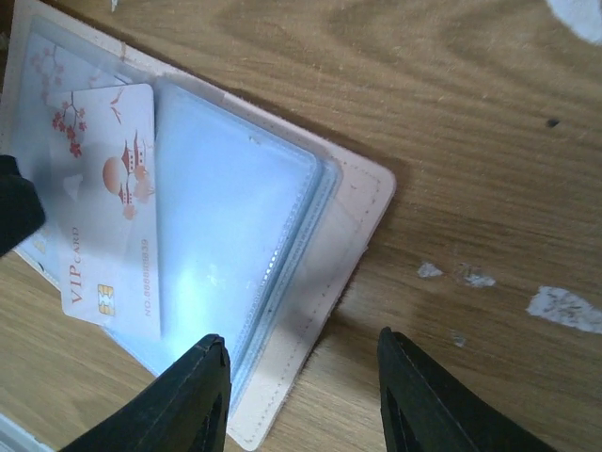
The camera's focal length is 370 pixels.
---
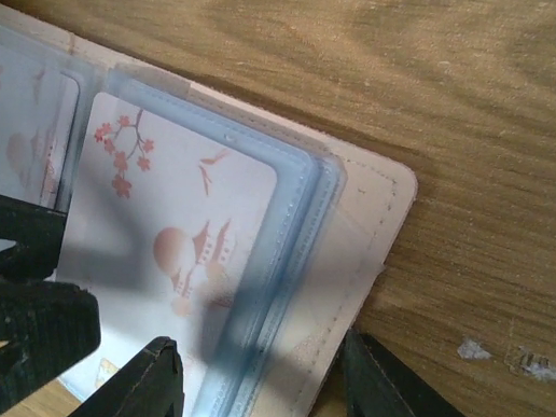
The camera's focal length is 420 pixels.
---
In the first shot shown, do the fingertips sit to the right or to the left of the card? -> Right
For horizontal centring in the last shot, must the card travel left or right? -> Right
